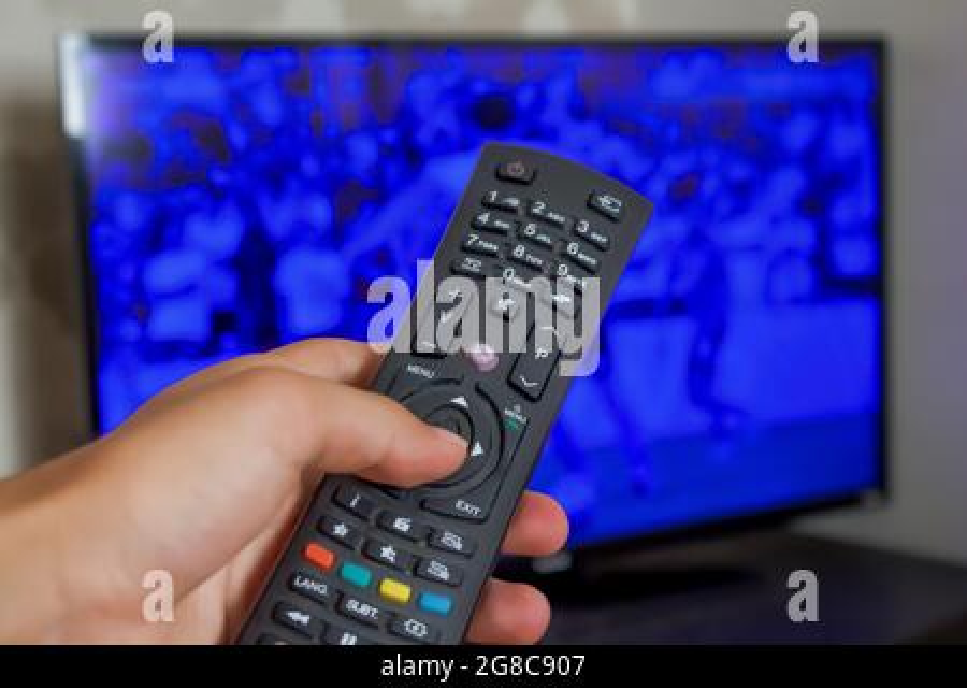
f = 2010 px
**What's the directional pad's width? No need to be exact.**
approximately 3 centimeters

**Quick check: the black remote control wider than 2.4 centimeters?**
yes

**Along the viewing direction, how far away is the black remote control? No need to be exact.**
approximately 55 centimeters

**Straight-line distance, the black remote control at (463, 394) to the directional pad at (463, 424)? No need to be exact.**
approximately 1 centimeter

